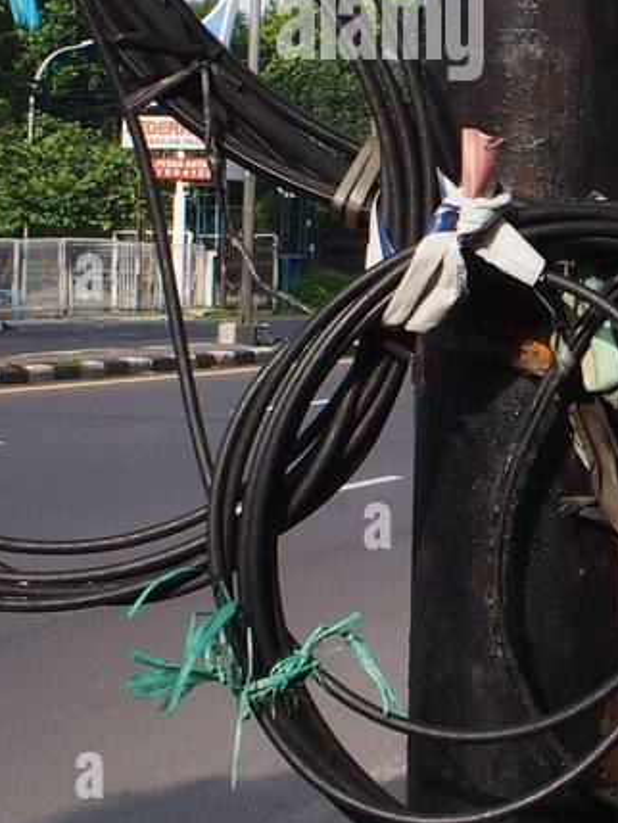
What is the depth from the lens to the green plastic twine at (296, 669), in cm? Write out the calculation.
Edges: (150, 705), (358, 616)
Physical size across the line of sight ≈ 21.4 cm
Apparent size = √((358 - 150)² + (705 - 616)²) = 226 px
Focal length ≈ 2150 px
Distance from the camera = focal length × physical size / apparent size = 2150 × 21.4 / 226 = 203.6 cm
